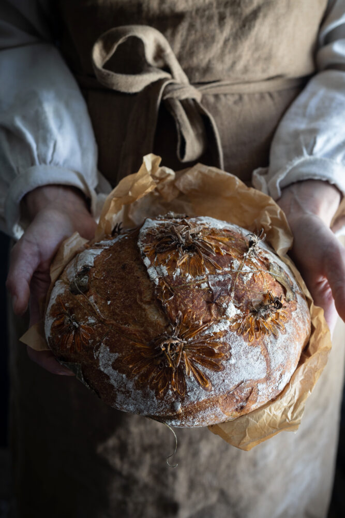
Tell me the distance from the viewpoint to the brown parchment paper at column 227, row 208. Around 67.2 cm
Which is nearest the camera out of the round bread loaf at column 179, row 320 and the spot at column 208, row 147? The round bread loaf at column 179, row 320
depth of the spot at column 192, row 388 Around 51.4 cm
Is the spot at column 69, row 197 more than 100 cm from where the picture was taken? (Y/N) N
